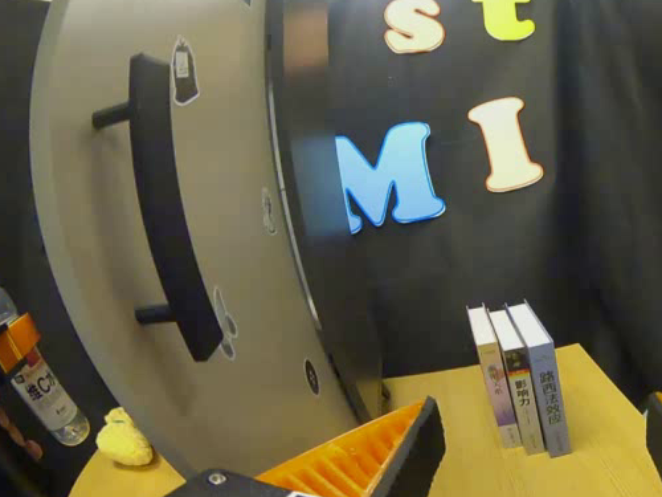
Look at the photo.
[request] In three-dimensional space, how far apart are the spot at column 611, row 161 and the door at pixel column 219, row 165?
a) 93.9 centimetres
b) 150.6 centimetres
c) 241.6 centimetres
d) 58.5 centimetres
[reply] a)
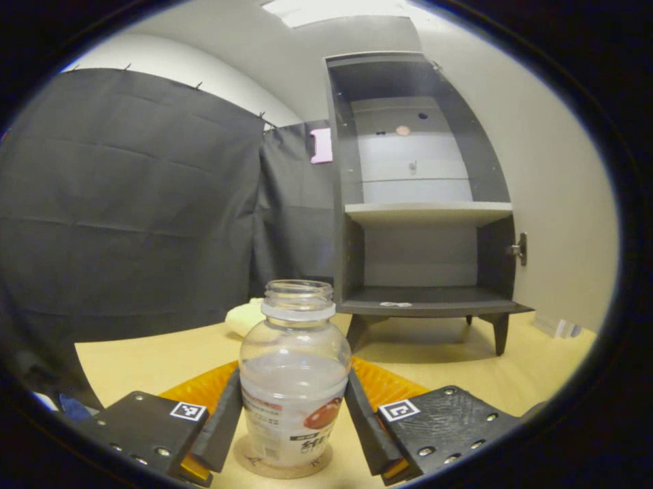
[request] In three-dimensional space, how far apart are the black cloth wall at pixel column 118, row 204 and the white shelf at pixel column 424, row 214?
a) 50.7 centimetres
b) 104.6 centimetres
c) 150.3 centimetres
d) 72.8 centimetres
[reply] b)
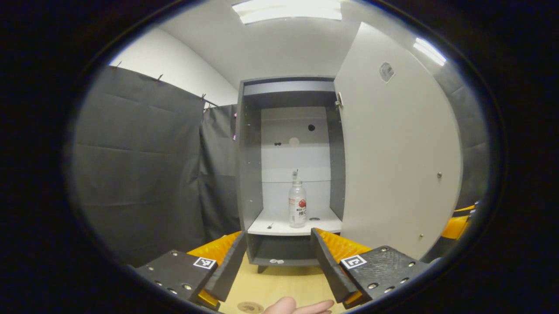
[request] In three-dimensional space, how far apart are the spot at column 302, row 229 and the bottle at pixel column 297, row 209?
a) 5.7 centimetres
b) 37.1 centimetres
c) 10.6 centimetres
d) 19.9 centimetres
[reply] a)
